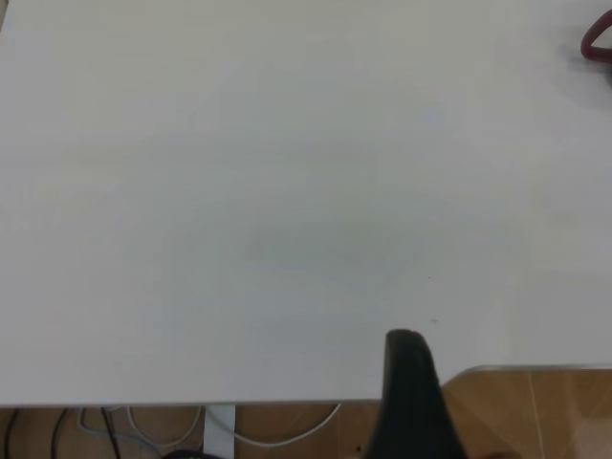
Between the surface at (x=213, y=358) and the surface at (x=272, y=140), how far is it? Report lengths in mm. Number only.
208
nearer the camera? the surface at (x=213, y=358) or the surface at (x=272, y=140)
surface at (x=213, y=358)
how far the surface at (x=489, y=199) from the surface at (x=295, y=195)
Report lengths in mm. Number only.
170
quick check: the surface at (x=352, y=39) or the surface at (x=411, y=296) closer to cam?
surface at (x=411, y=296)
Tell me the distance from the viewpoint to the surface at (x=489, y=199). Report lengths in mm. Number only.
518
Find the distance between the surface at (x=180, y=195) and the surface at (x=411, y=296). Report lengths in mm. Number only.
221
I want to know how far the surface at (x=295, y=195) is from the camera. Report lengths in mm. Number only.
522
What's the depth of the surface at (x=180, y=195) in this frame? Report lengths in mm. Number only.
523
